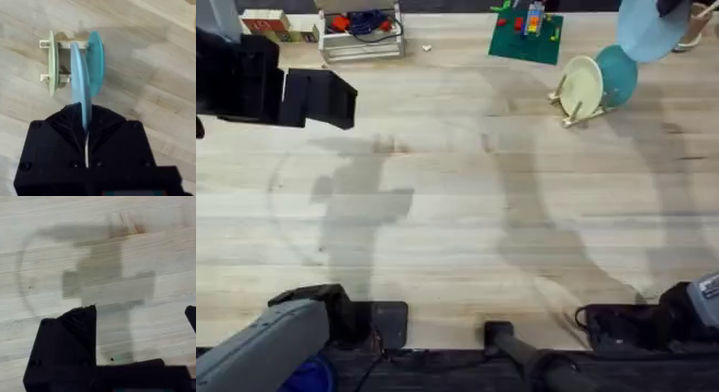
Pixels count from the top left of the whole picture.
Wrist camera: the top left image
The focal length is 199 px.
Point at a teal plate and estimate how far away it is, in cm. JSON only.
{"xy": [96, 57], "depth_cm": 33.5}
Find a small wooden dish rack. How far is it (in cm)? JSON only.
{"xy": [63, 42], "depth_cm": 39.4}
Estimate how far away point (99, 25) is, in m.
0.404
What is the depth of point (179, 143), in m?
0.478
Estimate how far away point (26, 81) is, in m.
0.420
